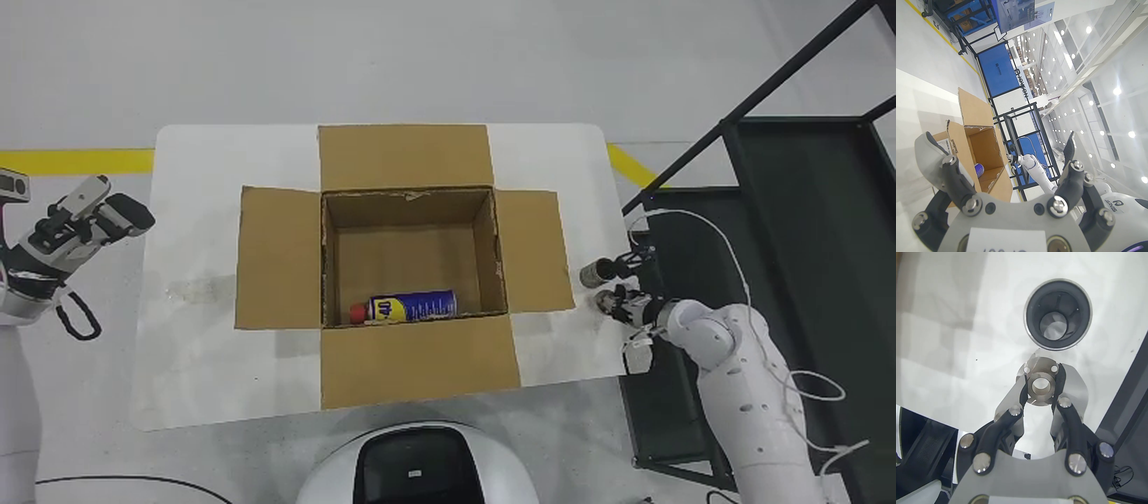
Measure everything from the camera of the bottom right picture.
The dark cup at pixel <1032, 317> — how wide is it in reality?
It's about 5.2 cm across.
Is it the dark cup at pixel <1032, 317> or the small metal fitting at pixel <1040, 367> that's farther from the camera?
The small metal fitting sits farther back.
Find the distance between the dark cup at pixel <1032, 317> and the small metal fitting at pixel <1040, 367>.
The distance is about 4.7 cm.
